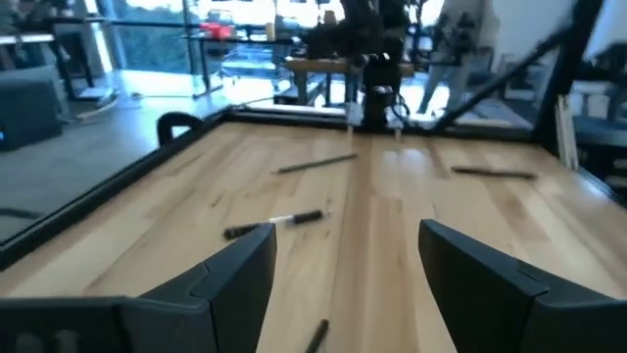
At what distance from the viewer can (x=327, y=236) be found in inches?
15.09

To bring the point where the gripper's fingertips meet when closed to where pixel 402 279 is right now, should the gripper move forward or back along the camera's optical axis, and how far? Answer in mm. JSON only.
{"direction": "forward", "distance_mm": 213}

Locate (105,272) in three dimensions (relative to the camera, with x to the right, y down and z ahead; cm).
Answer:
(-21.3, 9.3, 31.7)

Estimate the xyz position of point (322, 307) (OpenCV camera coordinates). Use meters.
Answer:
(0.006, 0.116, 0.287)

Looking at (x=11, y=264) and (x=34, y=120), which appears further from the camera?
(x=34, y=120)

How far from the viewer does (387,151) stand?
0.637 m

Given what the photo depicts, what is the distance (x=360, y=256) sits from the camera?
35.2 cm

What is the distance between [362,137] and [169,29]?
4069 millimetres

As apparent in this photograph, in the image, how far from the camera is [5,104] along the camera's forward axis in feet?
8.641

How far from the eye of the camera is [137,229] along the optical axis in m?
0.381

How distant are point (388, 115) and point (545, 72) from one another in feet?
1.070

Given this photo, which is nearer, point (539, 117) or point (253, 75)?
point (539, 117)

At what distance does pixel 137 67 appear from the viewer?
13.498ft

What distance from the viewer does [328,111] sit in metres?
0.825

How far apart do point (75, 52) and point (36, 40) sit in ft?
1.533

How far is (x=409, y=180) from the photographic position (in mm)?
525

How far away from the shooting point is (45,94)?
2.899 metres

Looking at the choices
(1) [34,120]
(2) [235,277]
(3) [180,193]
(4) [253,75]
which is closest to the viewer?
(2) [235,277]

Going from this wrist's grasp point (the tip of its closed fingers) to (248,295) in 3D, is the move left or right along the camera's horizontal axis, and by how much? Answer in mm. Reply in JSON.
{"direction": "left", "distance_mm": 27}

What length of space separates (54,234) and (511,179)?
2.187 ft

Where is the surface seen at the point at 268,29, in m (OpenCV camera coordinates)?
(-0.522, -1.641, 3.460)

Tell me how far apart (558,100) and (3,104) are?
12.166ft

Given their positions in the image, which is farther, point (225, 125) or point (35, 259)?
point (225, 125)

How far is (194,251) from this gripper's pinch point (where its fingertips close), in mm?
289

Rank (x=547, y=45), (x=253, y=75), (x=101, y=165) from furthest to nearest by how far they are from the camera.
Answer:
1. (x=253, y=75)
2. (x=101, y=165)
3. (x=547, y=45)

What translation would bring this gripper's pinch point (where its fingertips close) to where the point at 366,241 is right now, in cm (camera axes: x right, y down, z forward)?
(4.9, 5.4, 26.6)

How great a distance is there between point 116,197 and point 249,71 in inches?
138.94
